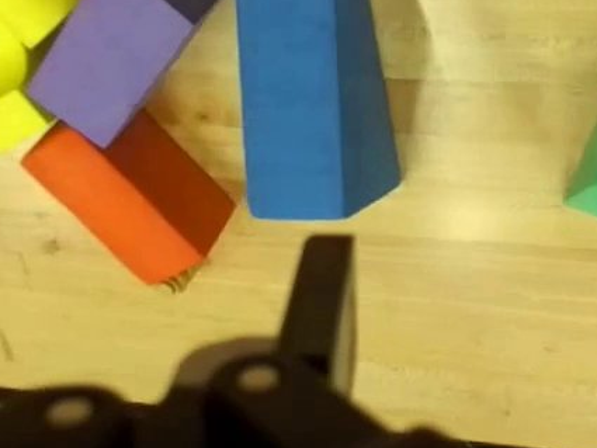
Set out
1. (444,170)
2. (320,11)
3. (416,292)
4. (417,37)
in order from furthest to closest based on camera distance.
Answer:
1. (416,292)
2. (444,170)
3. (417,37)
4. (320,11)

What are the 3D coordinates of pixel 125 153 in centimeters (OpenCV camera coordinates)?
(-6.8, -2.9, 42.7)

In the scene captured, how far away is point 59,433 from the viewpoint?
0.107 meters

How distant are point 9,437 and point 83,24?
29.0 cm

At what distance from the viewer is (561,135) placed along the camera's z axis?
38.6 centimetres

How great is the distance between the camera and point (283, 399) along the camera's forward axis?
0.367 ft

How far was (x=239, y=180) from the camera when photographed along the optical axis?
0.454 m

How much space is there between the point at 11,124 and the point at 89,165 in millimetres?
33

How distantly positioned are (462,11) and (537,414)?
214 mm

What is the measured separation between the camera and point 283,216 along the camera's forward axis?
0.366 m

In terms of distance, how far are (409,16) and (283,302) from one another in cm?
17.0

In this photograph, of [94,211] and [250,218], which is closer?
[94,211]

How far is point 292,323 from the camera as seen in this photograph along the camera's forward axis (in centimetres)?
13.0

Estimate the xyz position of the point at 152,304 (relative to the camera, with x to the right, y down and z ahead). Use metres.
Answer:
(-0.070, 0.038, 0.522)

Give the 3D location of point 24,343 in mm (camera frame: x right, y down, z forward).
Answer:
(-141, 62, 572)

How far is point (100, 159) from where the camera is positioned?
0.418 metres

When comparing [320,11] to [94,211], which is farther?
[94,211]

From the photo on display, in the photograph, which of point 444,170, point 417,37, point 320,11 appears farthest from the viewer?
point 444,170

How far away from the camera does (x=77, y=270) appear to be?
0.524 metres

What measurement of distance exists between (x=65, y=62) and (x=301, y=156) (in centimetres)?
9.9

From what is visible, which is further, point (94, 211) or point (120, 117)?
point (94, 211)

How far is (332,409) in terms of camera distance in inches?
4.32

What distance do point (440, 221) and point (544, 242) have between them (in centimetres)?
4.5
